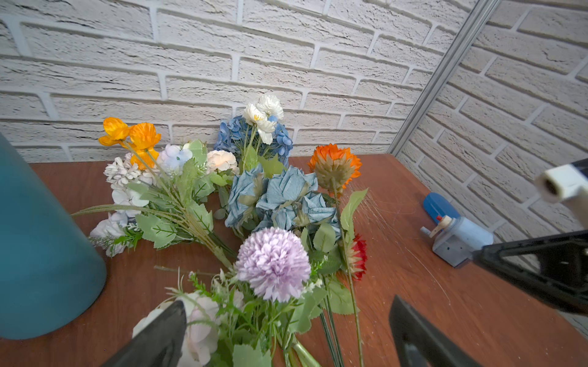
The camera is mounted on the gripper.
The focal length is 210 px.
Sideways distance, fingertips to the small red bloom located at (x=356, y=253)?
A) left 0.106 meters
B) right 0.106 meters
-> B
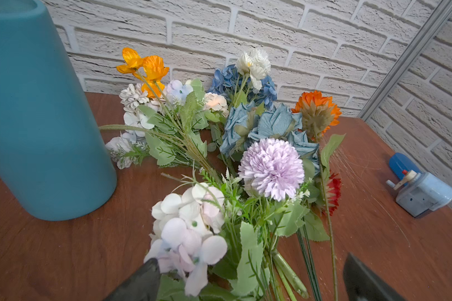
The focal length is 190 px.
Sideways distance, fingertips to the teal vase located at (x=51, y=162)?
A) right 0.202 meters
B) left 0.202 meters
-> B
